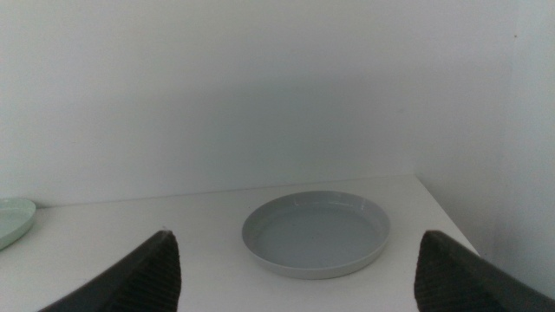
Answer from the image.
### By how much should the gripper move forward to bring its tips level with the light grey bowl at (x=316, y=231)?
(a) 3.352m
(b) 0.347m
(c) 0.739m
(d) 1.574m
(b)

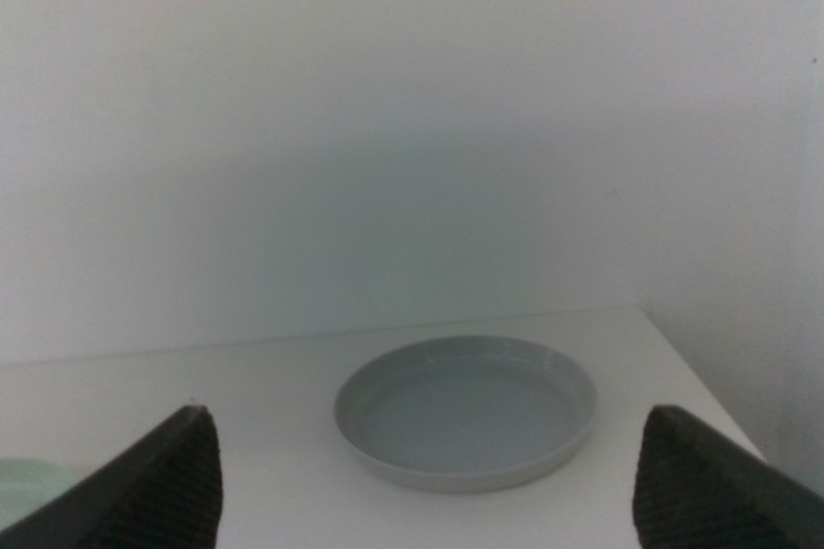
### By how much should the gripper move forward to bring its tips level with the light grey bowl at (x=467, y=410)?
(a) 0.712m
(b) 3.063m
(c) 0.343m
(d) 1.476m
(c)

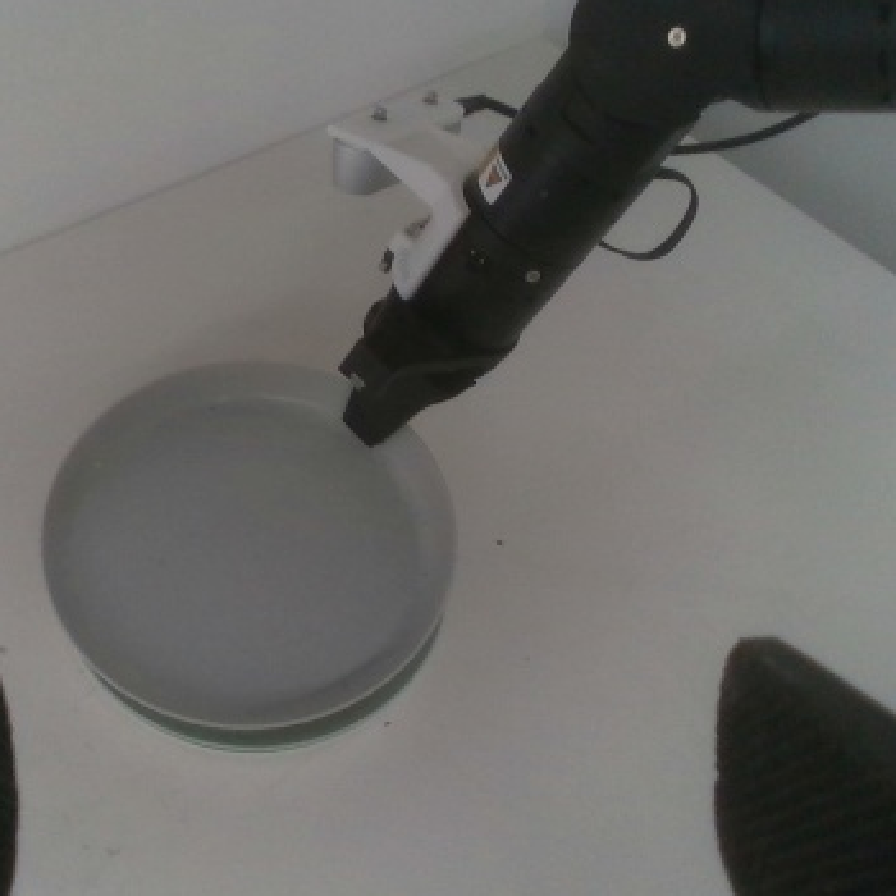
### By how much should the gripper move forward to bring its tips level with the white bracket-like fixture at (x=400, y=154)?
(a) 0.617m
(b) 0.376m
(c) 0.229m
(b)

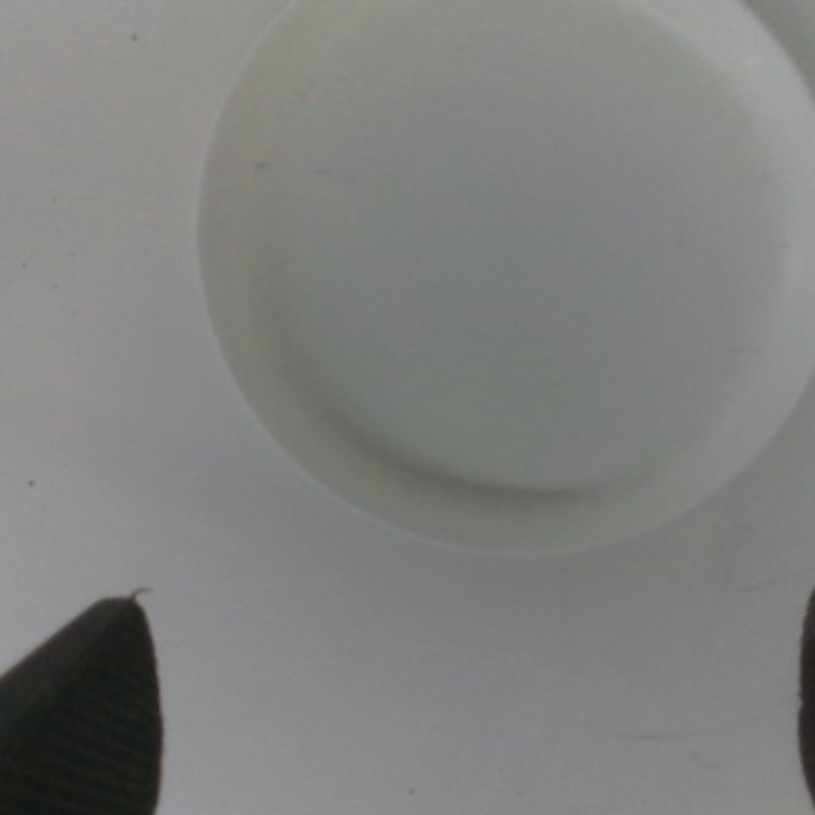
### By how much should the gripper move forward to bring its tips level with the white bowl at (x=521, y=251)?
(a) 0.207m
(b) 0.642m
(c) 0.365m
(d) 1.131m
(a)

